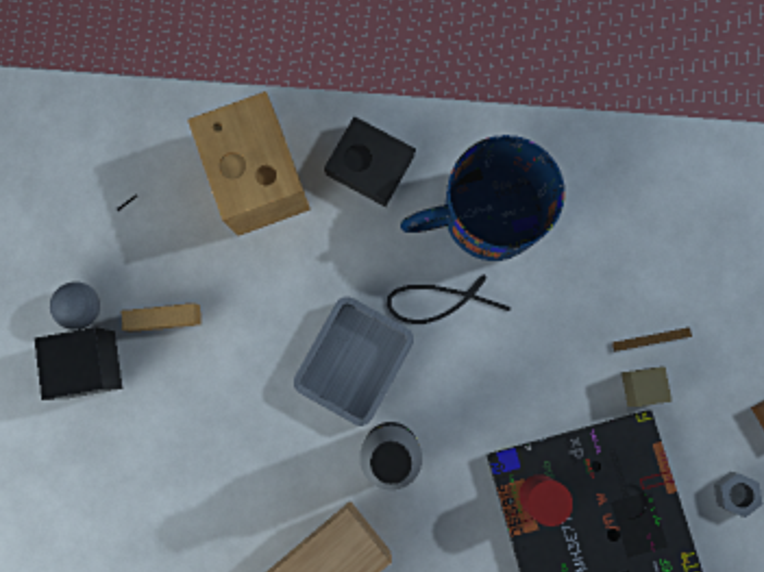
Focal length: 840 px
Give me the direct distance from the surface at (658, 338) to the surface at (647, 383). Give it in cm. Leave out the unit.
5
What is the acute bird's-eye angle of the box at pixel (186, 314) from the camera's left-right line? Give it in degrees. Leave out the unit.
6
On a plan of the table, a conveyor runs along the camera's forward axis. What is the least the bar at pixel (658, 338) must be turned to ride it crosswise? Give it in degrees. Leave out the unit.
11
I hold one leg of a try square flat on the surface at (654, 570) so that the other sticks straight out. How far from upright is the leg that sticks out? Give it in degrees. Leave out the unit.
0
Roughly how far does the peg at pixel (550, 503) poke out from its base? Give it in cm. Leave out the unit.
5
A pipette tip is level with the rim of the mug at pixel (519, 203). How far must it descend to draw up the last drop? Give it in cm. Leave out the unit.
8
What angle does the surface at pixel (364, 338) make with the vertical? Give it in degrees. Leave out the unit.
90
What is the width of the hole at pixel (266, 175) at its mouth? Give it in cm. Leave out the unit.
2
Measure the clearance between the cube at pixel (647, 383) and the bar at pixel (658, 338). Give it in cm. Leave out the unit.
2
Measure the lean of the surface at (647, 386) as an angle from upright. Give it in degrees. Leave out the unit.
89
